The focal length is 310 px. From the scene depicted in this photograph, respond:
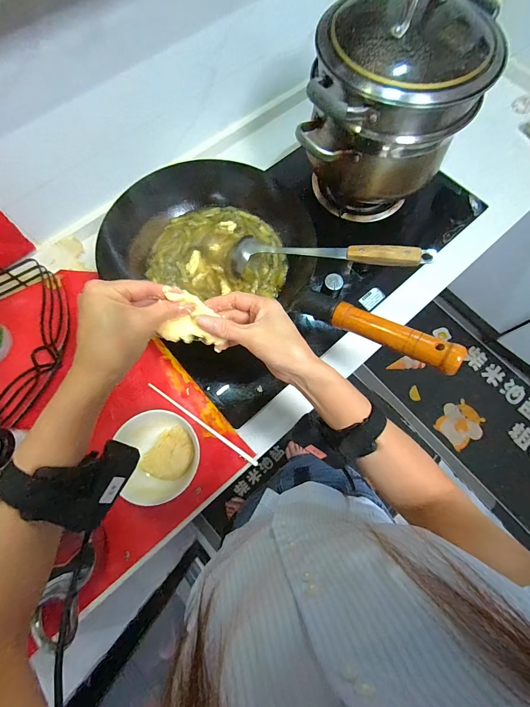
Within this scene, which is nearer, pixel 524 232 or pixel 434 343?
pixel 434 343

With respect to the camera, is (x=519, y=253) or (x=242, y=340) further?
(x=519, y=253)

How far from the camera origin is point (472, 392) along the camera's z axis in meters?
1.35

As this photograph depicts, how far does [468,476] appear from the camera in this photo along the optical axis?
1215 mm

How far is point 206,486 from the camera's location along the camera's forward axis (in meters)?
0.52

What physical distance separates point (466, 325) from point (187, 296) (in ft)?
4.93

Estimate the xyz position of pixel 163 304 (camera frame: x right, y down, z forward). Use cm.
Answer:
(-9.6, -4.6, 29.2)

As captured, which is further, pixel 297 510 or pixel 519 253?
pixel 519 253

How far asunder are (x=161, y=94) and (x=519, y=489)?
1.73 m

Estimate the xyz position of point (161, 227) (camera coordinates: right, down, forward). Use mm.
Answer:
(-192, -233, 570)

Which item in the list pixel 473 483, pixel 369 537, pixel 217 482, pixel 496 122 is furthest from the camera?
pixel 473 483

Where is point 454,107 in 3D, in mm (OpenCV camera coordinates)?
(293, -380, 474)

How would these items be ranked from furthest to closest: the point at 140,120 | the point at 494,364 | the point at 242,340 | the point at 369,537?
the point at 494,364, the point at 140,120, the point at 242,340, the point at 369,537

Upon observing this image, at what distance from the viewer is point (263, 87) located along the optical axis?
0.69 m

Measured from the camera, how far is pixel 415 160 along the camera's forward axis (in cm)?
56.7

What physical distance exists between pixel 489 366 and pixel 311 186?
1.21 m

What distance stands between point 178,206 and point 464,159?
80.2 cm

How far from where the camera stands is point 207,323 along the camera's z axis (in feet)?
0.98

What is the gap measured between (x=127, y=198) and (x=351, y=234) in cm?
47.1

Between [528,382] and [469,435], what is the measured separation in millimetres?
350

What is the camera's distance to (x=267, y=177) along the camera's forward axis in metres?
0.72

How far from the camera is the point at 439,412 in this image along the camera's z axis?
130.1cm

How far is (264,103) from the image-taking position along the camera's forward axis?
71.8 centimetres
